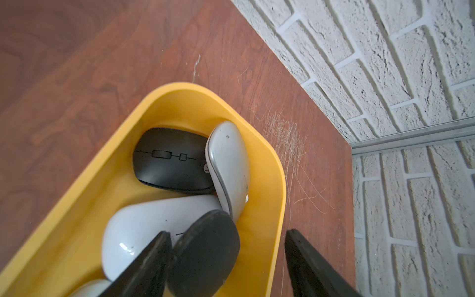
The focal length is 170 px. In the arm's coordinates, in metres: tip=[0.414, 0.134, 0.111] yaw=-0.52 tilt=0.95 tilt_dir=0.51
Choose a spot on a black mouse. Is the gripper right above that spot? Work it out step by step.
Black mouse: at (169, 159)
Spot straight below the gripper: (183, 226)
Gap right in the image ≈ -0.020 m
Gap up in the image ≈ 0.054 m
Image right, in the arm's axes = (cos(yaw), sin(yaw)) = (cos(-0.52), sin(-0.52)) = (0.868, -0.497)
Image up, in the arm's axes = (-sin(yaw), cos(yaw)) = (0.497, 0.868)
Move = gap right * image right + gap up * image up = -0.020 * (0.868, -0.497) + 0.054 * (0.497, 0.868) = (0.009, 0.057) m
New position = tip + move = (0.414, 0.134) + (0.009, 0.057) = (0.423, 0.191) m
Distance to move = sqrt(0.009^2 + 0.057^2) = 0.058 m
Lined up (within 0.02 m)? 0.058 >= 0.02, so no
